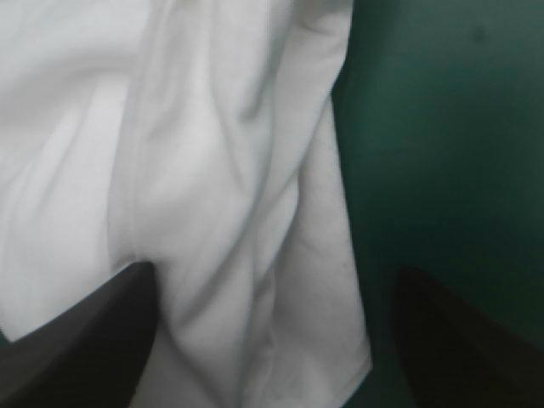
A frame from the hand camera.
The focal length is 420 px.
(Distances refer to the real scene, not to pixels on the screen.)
Query: I'm wondering how far point (x=104, y=325) is from point (x=314, y=235). Use a full sentence.
Result: Point (x=314, y=235) and point (x=104, y=325) sit about 2.5 inches from each other.
Query: Let me know the depth of point (x=89, y=396). Use a full sentence.
Result: The distance between the camera and point (x=89, y=396) comes out to 3.2 inches.
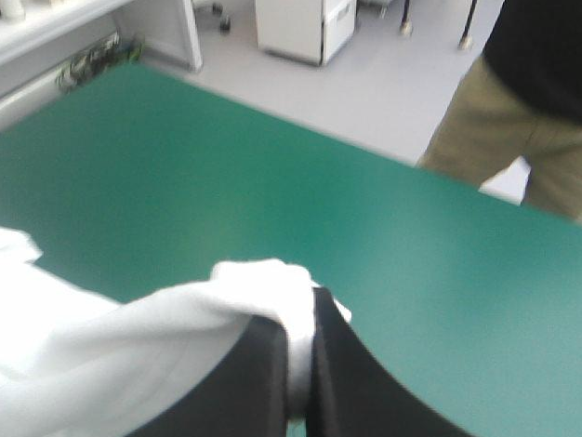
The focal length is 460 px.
Query: I'm wondering how far point (x=192, y=275) is from point (x=14, y=28). Use a full sentence.
Result: Point (x=14, y=28) and point (x=192, y=275) sit about 59.0 inches from each other.
Query: Let me know the depth of point (x=192, y=275). Use a full sentence.
Result: The distance between the camera and point (x=192, y=275) comes out to 25.3 inches.
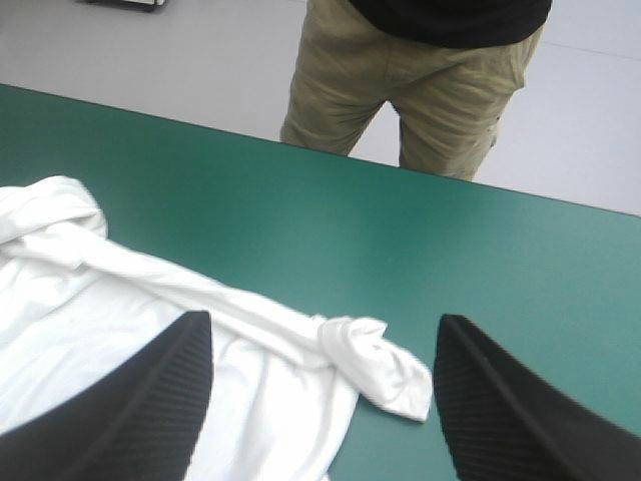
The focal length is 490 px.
Query: I'm wondering how far point (x=177, y=430) is from point (x=608, y=151). Use a full sentence.
Result: Point (x=608, y=151) and point (x=177, y=430) sit about 78.0 inches from each other.
Query: Let me know the depth of point (x=229, y=75). Use a full sentence.
Result: The distance between the camera and point (x=229, y=75) comes out to 82.2 inches.
